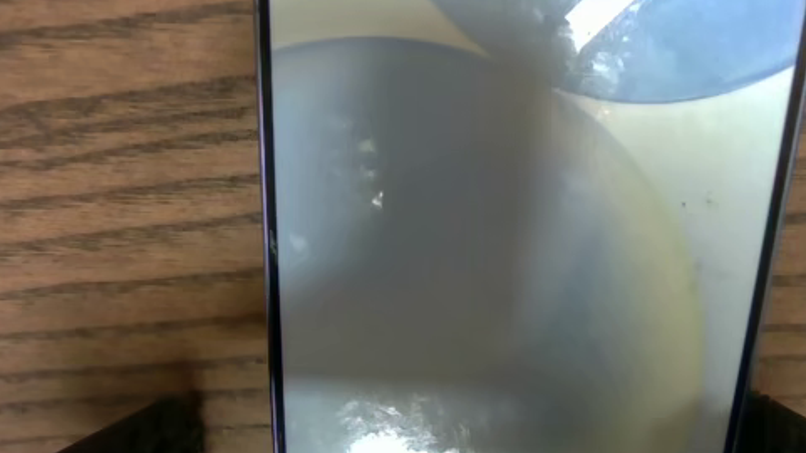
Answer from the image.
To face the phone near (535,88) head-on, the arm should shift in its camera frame up.
